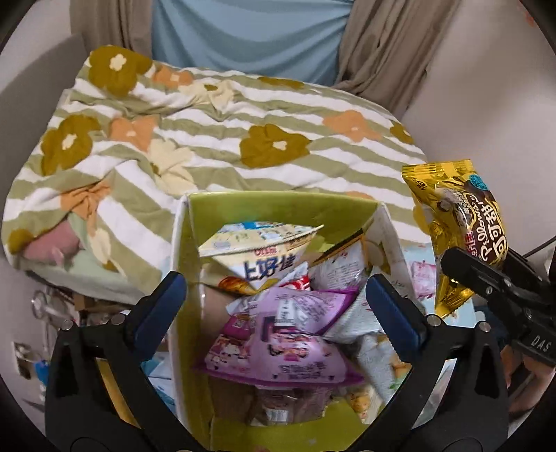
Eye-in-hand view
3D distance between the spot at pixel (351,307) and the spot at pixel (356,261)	0.084 m
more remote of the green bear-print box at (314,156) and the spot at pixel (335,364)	can't see any green bear-print box
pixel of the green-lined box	(278,209)
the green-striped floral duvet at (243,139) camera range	0.693 m
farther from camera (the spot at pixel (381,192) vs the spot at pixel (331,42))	the spot at pixel (331,42)
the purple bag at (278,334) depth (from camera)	0.142 m
